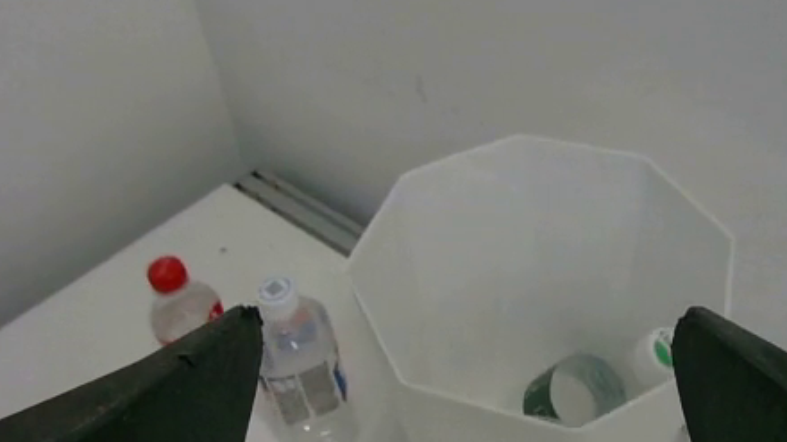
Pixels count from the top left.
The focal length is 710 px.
To line up with the gripper, the white cap at pixel <278, 297> should be shifted sideways, as seen in the image, to the right.
the location of the white bin at pixel <521, 253> relative to the white cap at pixel <278, 297>, in camera left/right, up/down, forward/back: 17.5 cm to the right, 3.1 cm up and 2.3 cm forward
